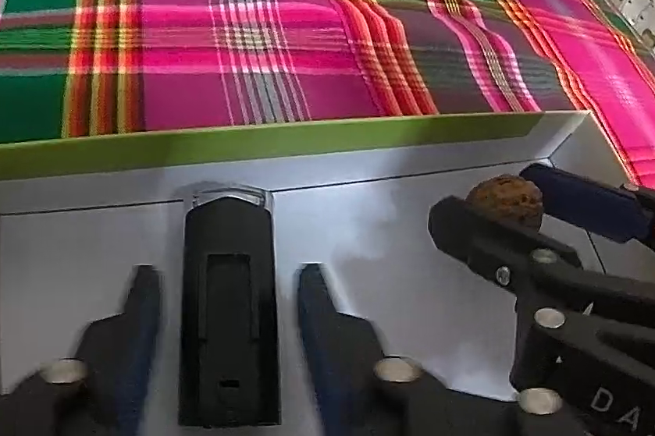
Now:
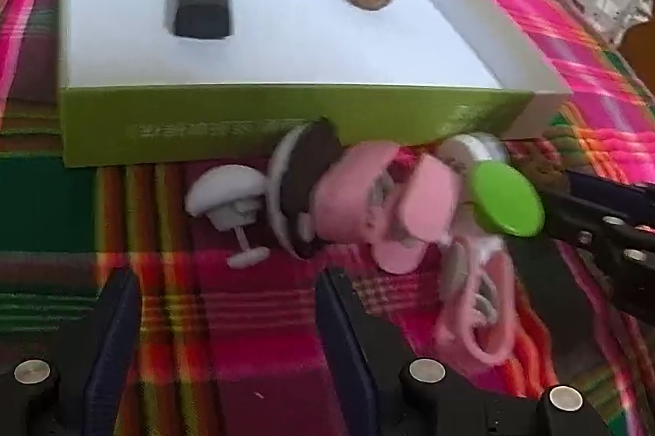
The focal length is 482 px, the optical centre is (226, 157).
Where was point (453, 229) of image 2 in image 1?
out of view
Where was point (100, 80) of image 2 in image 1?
out of view
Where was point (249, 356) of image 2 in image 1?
out of view
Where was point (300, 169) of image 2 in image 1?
out of view
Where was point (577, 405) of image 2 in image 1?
on the gripper
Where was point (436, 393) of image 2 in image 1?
on the gripper
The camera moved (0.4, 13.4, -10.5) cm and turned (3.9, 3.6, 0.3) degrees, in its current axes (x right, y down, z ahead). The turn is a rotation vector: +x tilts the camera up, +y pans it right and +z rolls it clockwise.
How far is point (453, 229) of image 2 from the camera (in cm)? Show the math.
In image 1: out of view, so can't triangulate
Depth ≈ 15.4 cm
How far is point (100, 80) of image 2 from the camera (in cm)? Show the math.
In image 1: out of view, so can't triangulate
Depth ≈ 18.7 cm
